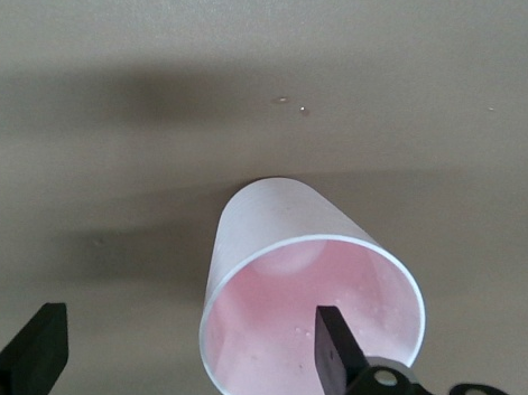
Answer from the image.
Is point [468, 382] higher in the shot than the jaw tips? No.
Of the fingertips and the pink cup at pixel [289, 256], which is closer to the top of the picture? The pink cup at pixel [289, 256].
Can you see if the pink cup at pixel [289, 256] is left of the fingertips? no
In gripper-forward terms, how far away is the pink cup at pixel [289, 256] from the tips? Roughly 5.6cm.
